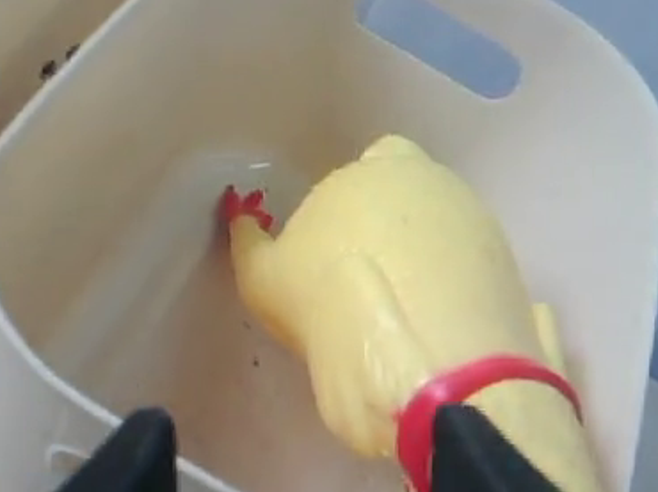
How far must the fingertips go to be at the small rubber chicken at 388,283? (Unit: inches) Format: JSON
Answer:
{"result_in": 4.7}
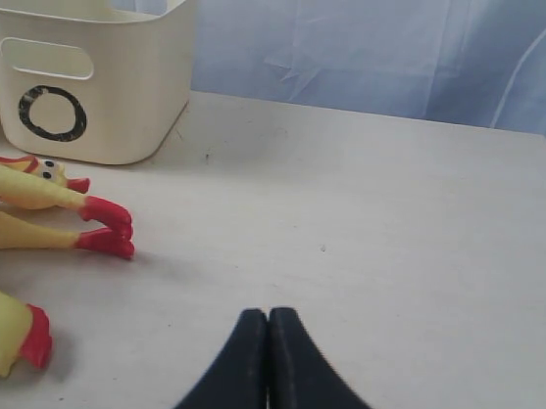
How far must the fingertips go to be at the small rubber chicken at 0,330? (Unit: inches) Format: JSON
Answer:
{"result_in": 8.7}
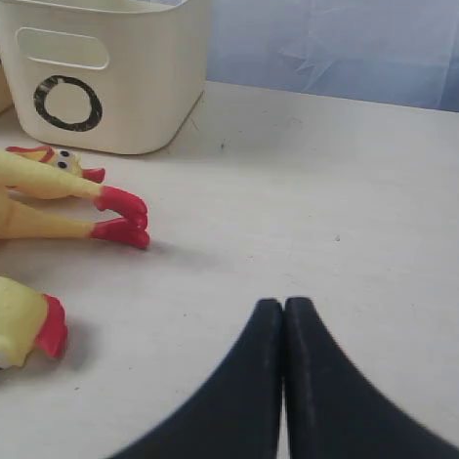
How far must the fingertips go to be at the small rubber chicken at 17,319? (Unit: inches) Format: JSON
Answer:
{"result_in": 8.7}
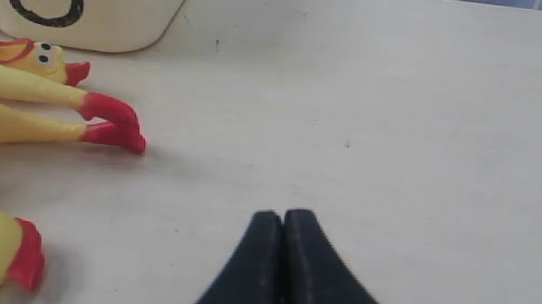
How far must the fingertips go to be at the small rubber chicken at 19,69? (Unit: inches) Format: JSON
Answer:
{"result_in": 13.3}
